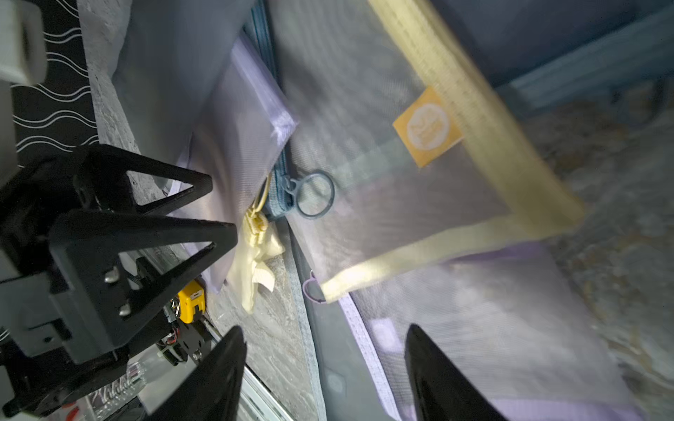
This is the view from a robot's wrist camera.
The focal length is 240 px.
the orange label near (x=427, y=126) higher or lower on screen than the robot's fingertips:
higher
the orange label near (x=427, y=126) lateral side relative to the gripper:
right
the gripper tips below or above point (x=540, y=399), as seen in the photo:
above
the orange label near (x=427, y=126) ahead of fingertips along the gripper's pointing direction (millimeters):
48
